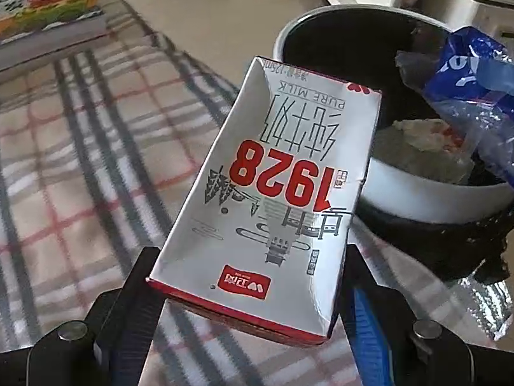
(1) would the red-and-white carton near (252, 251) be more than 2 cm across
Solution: Yes
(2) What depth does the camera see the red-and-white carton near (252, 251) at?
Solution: 9.7 cm
